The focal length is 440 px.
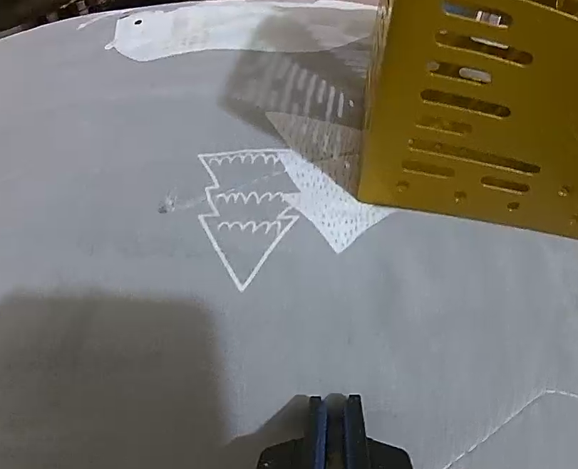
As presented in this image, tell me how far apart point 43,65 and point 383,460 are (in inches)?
11.15

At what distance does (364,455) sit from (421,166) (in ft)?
0.340

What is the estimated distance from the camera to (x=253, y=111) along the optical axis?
0.196 metres

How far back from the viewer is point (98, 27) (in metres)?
0.254

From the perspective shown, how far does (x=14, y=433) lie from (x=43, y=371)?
24 mm

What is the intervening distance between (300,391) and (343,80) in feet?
0.503

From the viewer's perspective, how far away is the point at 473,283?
0.146 m

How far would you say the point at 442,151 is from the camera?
0.143 meters

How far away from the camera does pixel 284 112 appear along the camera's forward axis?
0.643ft

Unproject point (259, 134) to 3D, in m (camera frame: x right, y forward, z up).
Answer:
(-0.013, 0.187, 0.043)

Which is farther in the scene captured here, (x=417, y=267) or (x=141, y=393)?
(x=417, y=267)

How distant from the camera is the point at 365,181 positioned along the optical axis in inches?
6.32

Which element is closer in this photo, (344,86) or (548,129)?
(548,129)

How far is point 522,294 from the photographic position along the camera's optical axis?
143mm

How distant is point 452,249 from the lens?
0.154 meters

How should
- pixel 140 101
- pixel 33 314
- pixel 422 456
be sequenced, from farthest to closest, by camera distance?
pixel 140 101, pixel 33 314, pixel 422 456

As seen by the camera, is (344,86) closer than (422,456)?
No

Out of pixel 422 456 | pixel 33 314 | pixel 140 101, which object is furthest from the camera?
pixel 140 101

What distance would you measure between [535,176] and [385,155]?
5.6 cm

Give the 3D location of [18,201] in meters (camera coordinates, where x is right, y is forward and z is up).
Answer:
(-0.120, 0.168, 0.019)

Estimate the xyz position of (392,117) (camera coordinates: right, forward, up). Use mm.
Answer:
(32, 136, 39)

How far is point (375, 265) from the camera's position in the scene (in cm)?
14.9

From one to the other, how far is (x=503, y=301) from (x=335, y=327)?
0.062 meters
